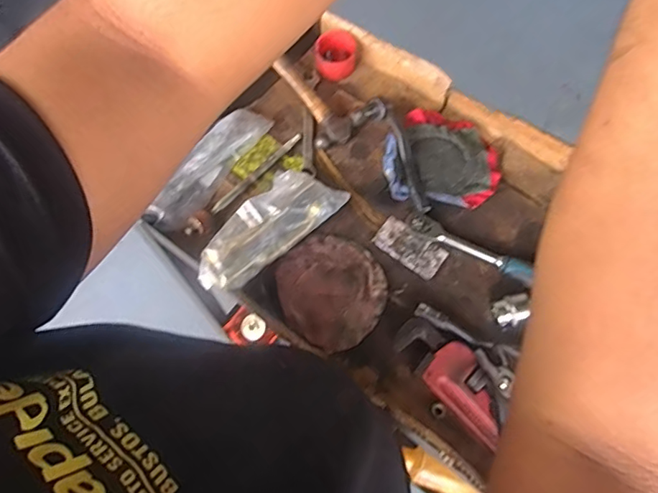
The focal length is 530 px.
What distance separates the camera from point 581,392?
23.7cm

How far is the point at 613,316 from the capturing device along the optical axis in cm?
22.5

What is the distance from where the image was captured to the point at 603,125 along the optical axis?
0.24m

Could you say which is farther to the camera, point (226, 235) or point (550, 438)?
point (226, 235)

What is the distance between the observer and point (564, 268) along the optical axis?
0.24 metres

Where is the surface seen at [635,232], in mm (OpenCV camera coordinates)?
(125, -7, 219)

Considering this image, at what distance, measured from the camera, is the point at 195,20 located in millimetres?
232

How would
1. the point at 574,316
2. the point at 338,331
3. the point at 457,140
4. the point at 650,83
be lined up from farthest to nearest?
the point at 457,140, the point at 338,331, the point at 574,316, the point at 650,83

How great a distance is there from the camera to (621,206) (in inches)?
8.84

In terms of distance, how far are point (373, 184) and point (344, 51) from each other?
0.25 m

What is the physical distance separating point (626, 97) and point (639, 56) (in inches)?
0.70

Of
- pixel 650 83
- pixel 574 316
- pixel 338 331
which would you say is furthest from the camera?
pixel 338 331

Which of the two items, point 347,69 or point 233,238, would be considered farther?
point 347,69

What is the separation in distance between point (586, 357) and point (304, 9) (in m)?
0.20

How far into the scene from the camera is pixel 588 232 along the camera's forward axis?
0.23m

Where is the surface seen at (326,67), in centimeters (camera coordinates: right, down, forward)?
(-0.6, -29.6, 85.4)

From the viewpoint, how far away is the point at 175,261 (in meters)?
0.77

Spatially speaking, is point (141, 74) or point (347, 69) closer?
point (141, 74)

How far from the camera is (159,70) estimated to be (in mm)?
240

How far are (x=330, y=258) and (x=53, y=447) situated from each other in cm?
56.0

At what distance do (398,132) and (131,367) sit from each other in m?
0.62

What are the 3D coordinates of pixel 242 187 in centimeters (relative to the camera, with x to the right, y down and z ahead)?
(-13.2, -9.2, 79.7)

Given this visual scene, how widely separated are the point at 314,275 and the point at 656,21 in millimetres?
569
